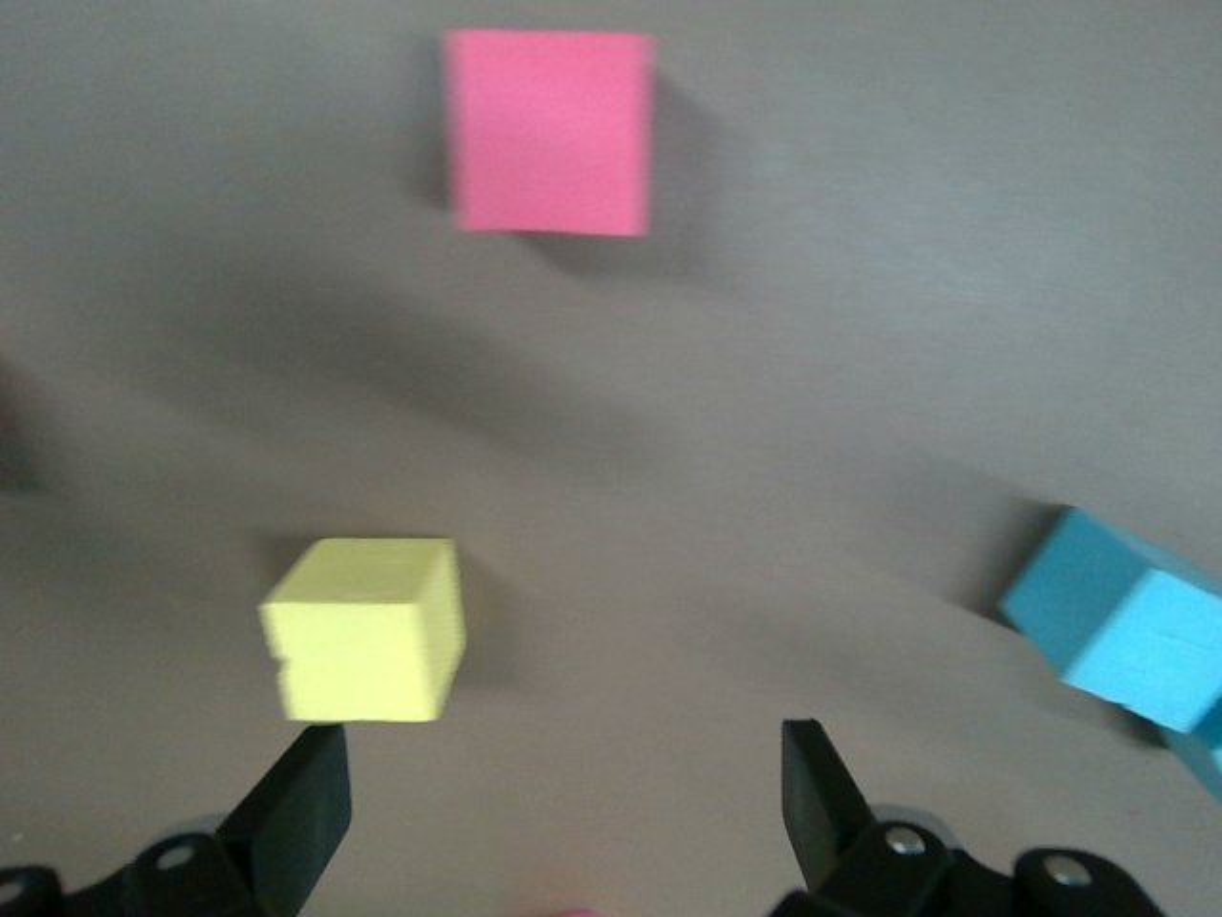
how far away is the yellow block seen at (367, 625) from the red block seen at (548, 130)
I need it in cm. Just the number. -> 19.8
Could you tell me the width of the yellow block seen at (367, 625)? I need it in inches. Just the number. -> 3.6
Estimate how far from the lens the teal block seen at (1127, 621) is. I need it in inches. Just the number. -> 11.5
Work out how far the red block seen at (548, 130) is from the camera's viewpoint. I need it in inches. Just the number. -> 9.1
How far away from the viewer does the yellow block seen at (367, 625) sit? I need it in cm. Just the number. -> 29.5
